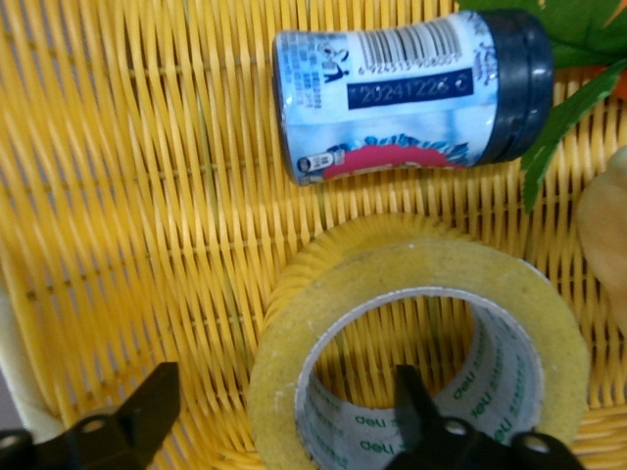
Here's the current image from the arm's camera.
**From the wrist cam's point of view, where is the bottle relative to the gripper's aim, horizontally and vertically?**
0.036 m to the right / 0.105 m up

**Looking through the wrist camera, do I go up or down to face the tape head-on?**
up

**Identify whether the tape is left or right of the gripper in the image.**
right

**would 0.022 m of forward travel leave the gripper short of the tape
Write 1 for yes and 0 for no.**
0

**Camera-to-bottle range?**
around 0.103 m

